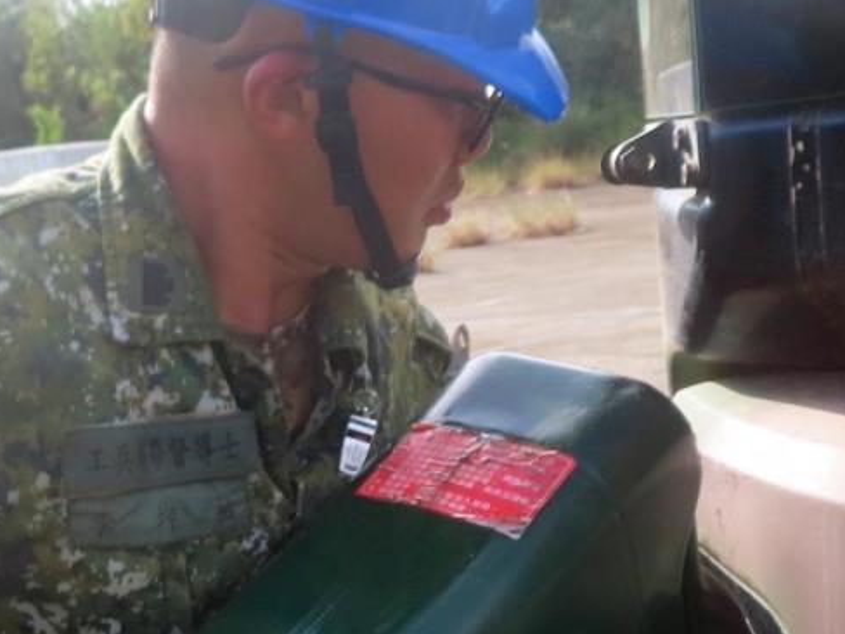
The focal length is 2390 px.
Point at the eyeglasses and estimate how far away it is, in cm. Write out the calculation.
Pixel: (383, 77)
Endpoints: (217, 59), (497, 115)
Apparent size = sqrt((497 - 217)**2 + (115 - 59)**2) = 286 px
Actual size ~ 13.3 cm
Distance = focal length * actual size / apparent size = 2390 * 13.3 / 286 = 111.1 cm
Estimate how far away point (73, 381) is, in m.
1.111
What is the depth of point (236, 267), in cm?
115.8
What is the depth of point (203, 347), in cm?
115.0
